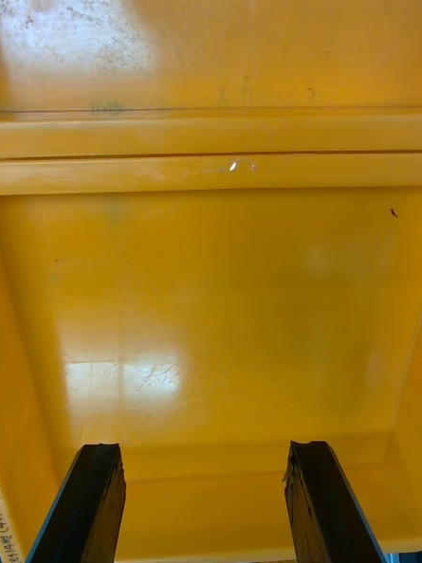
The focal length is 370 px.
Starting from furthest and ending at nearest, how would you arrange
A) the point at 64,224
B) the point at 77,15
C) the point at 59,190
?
the point at 64,224 > the point at 77,15 > the point at 59,190

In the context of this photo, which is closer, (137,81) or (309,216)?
(137,81)

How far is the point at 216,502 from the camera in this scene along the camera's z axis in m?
0.326

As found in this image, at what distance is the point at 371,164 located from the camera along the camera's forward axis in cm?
17.2

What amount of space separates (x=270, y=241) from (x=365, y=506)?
9.61 inches

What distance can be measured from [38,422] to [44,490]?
68 millimetres

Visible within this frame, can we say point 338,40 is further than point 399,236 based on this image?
No

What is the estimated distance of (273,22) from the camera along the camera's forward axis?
201mm

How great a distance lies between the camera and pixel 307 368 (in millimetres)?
297

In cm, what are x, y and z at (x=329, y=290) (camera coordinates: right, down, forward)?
(8.6, 0.7, 27.0)

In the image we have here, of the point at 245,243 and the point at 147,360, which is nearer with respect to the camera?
the point at 245,243

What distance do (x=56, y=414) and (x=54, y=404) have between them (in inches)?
0.46

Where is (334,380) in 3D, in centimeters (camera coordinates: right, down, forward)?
(10.0, 8.1, 30.4)

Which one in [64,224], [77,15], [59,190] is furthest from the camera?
[64,224]

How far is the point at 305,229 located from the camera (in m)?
0.250

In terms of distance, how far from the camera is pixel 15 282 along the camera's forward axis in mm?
253

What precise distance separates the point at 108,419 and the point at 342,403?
196 mm

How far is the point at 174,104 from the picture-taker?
214 mm

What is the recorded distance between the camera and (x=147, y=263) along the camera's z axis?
0.253m

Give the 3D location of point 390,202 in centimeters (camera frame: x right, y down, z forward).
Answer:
(11.8, -5.2, 24.5)

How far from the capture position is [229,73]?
210 millimetres

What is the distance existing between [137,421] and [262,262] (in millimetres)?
171

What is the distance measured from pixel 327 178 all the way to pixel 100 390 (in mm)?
231
